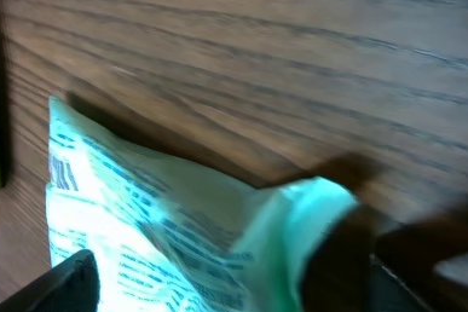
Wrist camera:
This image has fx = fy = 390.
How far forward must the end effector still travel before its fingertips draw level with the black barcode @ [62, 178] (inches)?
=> 1.6
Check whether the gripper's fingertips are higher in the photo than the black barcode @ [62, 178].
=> no
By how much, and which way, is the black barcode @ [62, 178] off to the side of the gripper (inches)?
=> 2.2 left
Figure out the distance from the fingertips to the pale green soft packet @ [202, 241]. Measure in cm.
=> 1.1
